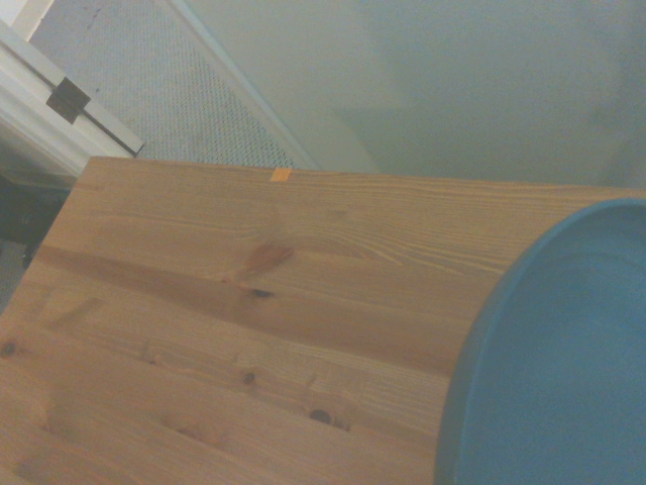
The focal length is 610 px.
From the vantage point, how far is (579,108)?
0.835 meters

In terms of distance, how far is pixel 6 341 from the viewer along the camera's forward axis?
2.261 ft

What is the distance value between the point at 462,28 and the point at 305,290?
446 mm

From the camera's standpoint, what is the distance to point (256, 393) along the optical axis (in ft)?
1.661

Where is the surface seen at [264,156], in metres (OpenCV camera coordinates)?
(-0.167, -0.243, 1.738)

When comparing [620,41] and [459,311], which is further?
[620,41]

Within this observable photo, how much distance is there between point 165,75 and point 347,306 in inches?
73.40

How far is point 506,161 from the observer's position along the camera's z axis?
1.007m

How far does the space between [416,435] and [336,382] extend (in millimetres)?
77

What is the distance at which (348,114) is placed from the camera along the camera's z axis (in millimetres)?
1055

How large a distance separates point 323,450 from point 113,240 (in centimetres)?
36.6

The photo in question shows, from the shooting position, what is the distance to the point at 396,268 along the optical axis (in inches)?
19.78

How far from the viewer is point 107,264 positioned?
2.214 ft

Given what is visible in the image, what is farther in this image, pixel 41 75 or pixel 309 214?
pixel 41 75

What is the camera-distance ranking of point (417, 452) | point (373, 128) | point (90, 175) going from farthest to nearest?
1. point (373, 128)
2. point (90, 175)
3. point (417, 452)

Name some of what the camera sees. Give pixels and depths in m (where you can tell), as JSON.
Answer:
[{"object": "table", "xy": [223, 333], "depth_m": 0.553}, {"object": "plate", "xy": [565, 355]}]

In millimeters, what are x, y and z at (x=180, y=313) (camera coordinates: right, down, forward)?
(-138, 69, 589)

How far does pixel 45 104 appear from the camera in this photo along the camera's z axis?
1.749m
